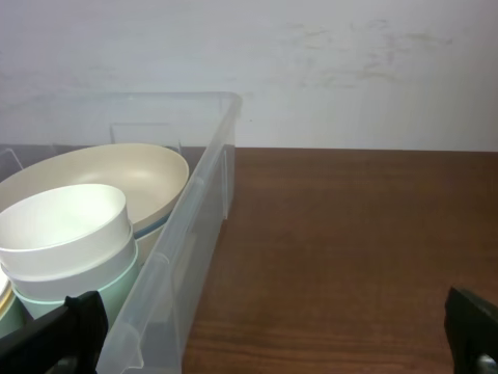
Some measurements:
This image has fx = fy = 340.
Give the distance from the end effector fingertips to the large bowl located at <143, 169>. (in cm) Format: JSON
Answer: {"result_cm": 37.2}
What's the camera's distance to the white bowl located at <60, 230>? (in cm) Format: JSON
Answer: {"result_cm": 26.3}
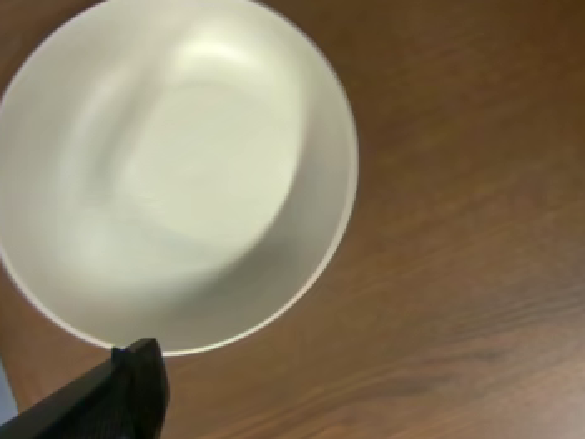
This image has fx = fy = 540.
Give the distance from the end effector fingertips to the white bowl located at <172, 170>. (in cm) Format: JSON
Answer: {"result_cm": 27.9}
